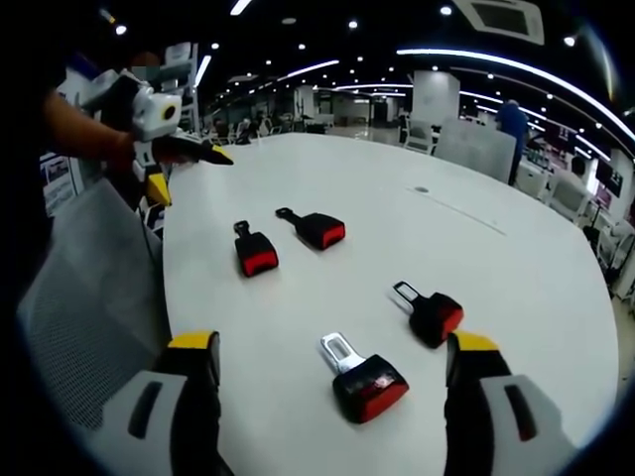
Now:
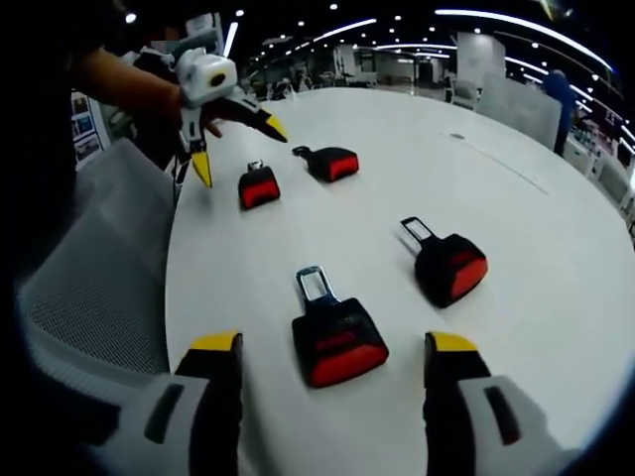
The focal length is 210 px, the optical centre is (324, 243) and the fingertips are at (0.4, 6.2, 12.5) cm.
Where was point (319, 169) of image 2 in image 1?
[310, 236]
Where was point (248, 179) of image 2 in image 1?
[245, 248]
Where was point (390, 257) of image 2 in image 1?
[388, 317]
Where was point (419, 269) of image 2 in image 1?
[413, 324]
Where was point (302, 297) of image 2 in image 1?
[330, 360]
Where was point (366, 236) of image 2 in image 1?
[365, 300]
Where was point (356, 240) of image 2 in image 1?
[358, 305]
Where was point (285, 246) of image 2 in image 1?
[297, 315]
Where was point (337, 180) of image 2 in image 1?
[328, 247]
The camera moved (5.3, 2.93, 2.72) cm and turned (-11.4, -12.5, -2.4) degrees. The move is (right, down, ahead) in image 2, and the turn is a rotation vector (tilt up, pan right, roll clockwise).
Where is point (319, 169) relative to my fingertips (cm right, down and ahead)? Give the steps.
Match in image 1: (310, 236)
Lens distortion: small
Corrected for the turn = (310, 236) rotated by (11.4, 12.5, 2.4) degrees = (358, 193)
Parallax in x = 358 - 319 = 39 px
Pixels from centre = 358 - 324 = 34 px
Depth = (focal length × move right - pixels from centre × move ahead) / parallax = (210 × 5.3 - 34 × 2.72) / 39 = (1113 - 92.48) / 39 = 1020.52 / 39 = 26.2 cm
Right of the camera ≈ -0.6 cm
Down from the camera ≈ -9.7 cm
Offset = (right, down, depth) - fingertips = (-0.6, -9.7, 26.2) - (0.4, 6.2, 12.5) = (-1.0, -15.9, 13.7) cm
Is that point where the fingertips would close? no
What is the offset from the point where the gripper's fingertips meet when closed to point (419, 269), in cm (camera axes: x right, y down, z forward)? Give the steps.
Match in image 1: (413, 324)
Lens distortion: too large to triangulate
Depth by eye ≈ 14.5 cm
Right of the camera ≈ 7.1 cm
Down from the camera ≈ 1.9 cm
Offset = (right, down, depth) - fingertips = (7.1, 1.9, 14.5) - (0.4, 6.2, 12.5) = (6.7, -4.3, 2.0) cm
Is that point where the fingertips would close? no
